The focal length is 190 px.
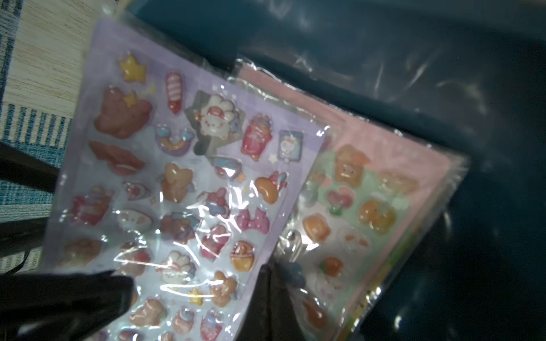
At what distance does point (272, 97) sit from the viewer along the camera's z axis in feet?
0.267

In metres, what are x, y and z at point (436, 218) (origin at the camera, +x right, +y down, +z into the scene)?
(0.065, 0.018, 0.075)

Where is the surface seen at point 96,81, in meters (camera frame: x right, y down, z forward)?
(-0.070, -0.033, 0.077)

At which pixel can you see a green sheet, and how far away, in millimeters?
(355,201), 80 millimeters

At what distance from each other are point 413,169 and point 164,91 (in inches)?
4.10

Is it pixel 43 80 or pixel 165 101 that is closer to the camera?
pixel 165 101

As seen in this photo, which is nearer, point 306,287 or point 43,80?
point 306,287

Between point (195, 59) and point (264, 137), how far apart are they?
0.045 m

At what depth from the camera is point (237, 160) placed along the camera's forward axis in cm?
8.8

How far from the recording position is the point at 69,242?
0.092 meters

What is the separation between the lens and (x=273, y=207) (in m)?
0.088

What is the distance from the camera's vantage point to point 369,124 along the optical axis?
72mm

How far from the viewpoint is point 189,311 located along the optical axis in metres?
0.103

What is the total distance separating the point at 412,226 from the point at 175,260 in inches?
4.33

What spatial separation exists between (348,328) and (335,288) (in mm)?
20

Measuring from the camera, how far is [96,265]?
98 mm

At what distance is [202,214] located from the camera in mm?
93

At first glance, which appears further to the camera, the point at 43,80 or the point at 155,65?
the point at 43,80
